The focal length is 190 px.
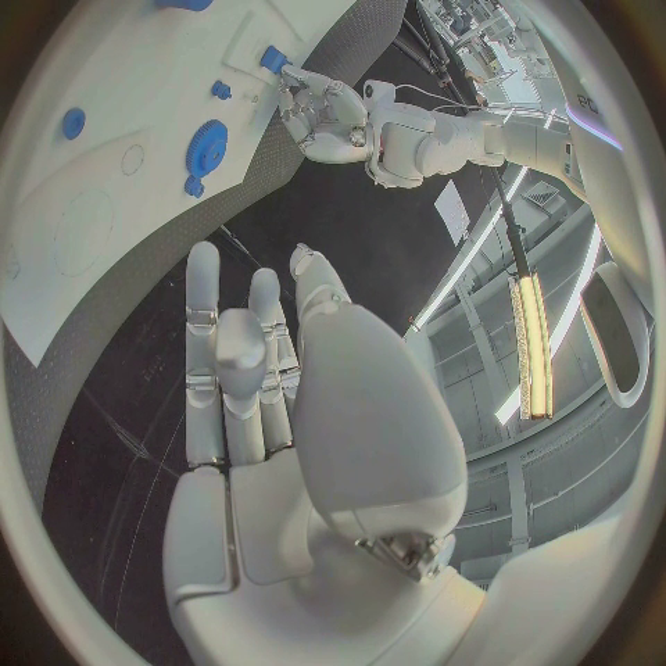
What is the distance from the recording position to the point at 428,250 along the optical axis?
3.613ft

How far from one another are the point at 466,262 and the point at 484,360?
1045mm

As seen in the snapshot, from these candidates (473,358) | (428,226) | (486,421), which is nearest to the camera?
(428,226)

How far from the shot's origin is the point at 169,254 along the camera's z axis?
8.80 inches

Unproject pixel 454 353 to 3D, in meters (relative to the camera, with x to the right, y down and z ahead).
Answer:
(1.991, 0.272, 2.570)

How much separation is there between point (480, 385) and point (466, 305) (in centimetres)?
93.9

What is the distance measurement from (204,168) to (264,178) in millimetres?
312

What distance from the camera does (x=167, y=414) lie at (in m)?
0.52

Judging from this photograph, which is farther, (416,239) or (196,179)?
(416,239)

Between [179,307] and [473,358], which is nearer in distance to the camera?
[179,307]

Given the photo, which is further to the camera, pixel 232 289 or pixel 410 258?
pixel 410 258

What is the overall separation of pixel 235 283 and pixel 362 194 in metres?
0.81

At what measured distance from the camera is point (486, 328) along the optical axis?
2205 mm

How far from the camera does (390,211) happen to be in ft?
3.29

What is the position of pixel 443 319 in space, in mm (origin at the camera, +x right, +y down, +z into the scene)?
(2016, -167, 2934)

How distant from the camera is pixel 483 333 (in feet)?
6.17

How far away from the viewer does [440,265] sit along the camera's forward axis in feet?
3.76

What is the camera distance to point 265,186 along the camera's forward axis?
0.47 meters

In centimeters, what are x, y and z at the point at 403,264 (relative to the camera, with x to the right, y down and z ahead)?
(48.7, -35.3, 113.9)

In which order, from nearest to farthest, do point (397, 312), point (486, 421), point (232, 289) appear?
1. point (232, 289)
2. point (397, 312)
3. point (486, 421)

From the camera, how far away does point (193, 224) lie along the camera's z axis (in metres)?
0.25

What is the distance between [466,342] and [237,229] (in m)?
3.12

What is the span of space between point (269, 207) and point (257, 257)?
9.72 inches
